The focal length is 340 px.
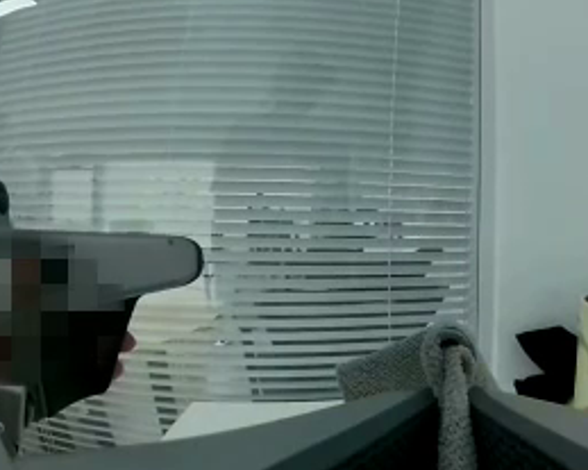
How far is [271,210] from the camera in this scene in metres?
0.62

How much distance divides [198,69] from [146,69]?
0.11 metres

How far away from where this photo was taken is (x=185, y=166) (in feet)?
2.10

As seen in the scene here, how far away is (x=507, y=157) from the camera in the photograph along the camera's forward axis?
0.50m

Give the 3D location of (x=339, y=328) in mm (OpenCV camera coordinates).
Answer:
(73, 164, 608)

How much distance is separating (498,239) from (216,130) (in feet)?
1.74

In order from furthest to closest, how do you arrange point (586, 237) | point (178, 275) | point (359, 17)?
point (359, 17) > point (586, 237) > point (178, 275)

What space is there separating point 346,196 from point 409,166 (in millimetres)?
124

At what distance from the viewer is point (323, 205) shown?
23.75 inches

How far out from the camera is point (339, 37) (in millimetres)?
588

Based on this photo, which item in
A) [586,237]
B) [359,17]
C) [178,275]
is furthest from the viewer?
[359,17]

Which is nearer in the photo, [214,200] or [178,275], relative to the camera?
[178,275]

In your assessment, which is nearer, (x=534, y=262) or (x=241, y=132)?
(x=534, y=262)

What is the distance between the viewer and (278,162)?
0.61 metres

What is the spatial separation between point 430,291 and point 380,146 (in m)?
0.28

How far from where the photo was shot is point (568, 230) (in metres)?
0.48

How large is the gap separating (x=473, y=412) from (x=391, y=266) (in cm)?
51.9

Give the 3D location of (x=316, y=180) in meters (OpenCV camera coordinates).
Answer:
(0.036, -0.093, 0.604)

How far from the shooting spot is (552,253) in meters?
0.49

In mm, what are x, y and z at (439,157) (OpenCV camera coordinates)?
(249, -140, 564)

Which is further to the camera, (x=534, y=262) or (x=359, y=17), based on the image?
(x=359, y=17)

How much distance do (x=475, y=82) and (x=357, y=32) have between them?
9.51 inches

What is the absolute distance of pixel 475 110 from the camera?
54.3 centimetres
